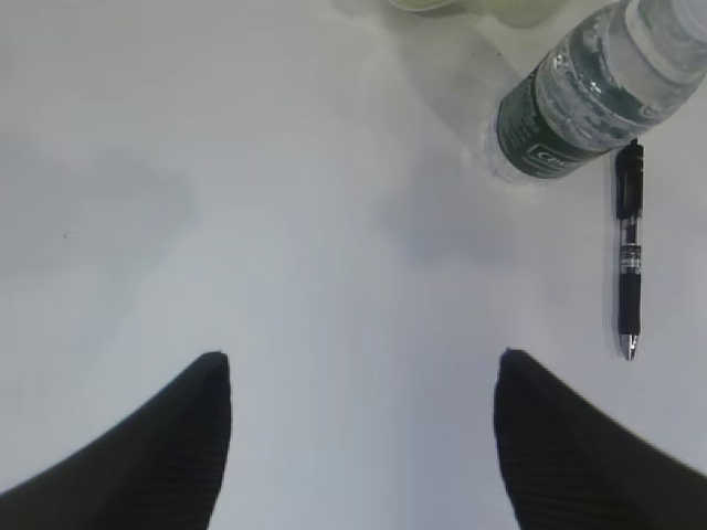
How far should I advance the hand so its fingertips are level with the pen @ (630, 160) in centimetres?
25.0 cm
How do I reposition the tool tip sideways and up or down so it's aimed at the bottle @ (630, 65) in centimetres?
Right 10.9 cm, then up 6.2 cm
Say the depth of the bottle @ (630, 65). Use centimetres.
22.3 cm
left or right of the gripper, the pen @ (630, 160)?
Right
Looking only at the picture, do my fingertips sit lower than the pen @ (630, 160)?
Yes
